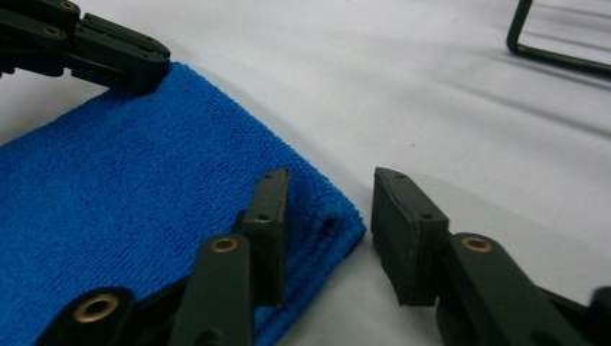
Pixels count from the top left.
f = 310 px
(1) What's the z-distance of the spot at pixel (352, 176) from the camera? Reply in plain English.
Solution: The camera is separated from the spot at pixel (352, 176) by 123 mm.
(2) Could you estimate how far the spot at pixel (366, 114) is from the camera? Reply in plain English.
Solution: Judging by eye, the spot at pixel (366, 114) is 135 mm from the camera.
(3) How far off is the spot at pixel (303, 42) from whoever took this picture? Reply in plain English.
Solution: Looking through the camera, the spot at pixel (303, 42) is about 167 mm away.
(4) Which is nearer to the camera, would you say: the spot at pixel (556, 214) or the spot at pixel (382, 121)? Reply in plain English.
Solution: Of the spot at pixel (556, 214) and the spot at pixel (382, 121), the lower depth value goes to the spot at pixel (556, 214).
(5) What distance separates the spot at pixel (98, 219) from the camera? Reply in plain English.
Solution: The spot at pixel (98, 219) appears at a camera distance of 117 mm.
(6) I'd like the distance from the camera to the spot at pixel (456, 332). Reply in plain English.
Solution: The depth of the spot at pixel (456, 332) is 64 mm.
